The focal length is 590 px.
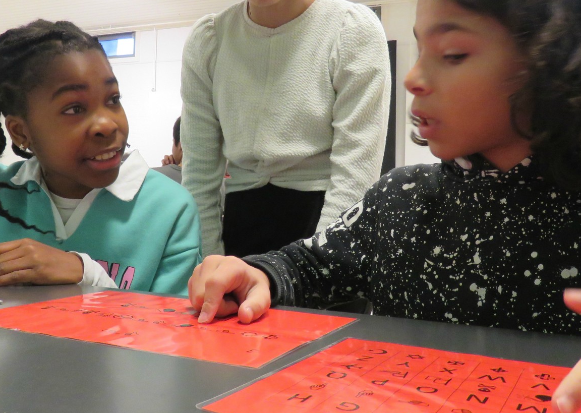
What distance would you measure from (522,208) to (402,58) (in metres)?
4.86

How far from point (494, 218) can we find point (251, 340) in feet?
1.13

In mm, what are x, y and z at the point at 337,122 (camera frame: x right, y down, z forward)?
(93, -167, 1162)

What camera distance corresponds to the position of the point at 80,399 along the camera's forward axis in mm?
363

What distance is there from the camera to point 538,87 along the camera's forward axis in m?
0.64

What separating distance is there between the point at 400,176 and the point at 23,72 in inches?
27.6

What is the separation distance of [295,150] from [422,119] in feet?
1.61

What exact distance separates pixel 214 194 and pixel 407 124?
13.1ft

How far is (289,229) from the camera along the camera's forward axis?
119 cm

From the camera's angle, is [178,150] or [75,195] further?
[178,150]

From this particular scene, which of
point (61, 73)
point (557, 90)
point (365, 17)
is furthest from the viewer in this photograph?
point (365, 17)

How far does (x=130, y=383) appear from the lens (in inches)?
15.6

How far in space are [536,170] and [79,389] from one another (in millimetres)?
545

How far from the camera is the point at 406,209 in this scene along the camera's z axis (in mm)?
811

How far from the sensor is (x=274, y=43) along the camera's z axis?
120 cm

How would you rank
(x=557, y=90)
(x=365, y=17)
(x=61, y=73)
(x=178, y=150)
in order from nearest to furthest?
(x=557, y=90) → (x=61, y=73) → (x=365, y=17) → (x=178, y=150)

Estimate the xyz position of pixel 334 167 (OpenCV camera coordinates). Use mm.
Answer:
(84, -78, 1140)

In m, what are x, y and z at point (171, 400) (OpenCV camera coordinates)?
(-0.07, 0.12, 0.37)

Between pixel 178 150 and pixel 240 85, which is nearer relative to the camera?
pixel 240 85

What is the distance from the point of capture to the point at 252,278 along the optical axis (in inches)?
27.8

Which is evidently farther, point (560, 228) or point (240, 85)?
point (240, 85)

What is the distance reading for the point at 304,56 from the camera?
1179mm

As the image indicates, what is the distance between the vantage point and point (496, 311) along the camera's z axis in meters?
0.70
